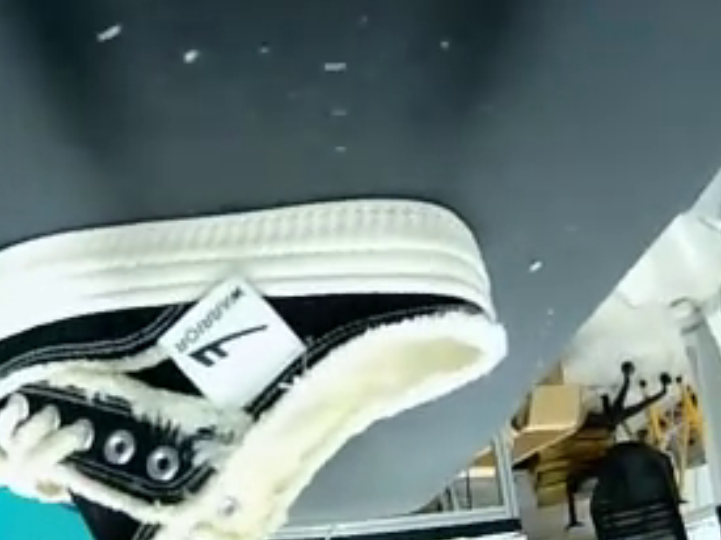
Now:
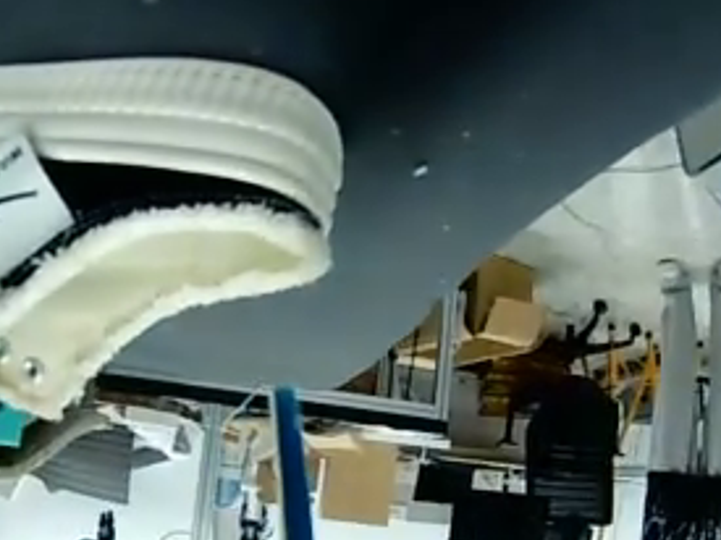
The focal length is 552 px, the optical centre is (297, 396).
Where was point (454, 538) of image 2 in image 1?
out of view
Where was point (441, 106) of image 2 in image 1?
[553, 208]
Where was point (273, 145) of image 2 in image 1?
[452, 262]
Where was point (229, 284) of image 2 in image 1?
[412, 392]
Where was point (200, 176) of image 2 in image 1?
[405, 295]
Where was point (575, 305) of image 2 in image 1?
[604, 374]
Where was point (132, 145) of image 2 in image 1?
[342, 277]
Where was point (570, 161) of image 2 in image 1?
[642, 227]
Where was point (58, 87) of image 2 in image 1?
[253, 235]
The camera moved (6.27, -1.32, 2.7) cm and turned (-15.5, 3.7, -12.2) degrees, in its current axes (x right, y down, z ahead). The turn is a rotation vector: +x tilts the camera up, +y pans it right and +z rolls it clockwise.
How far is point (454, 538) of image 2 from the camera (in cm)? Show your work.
Match in image 1: out of view, so can't triangulate
Depth ~ 323.7 cm
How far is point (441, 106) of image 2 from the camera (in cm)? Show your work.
Match in image 1: (553, 208)
Lens distortion: too large to triangulate
Depth ~ 14.4 cm
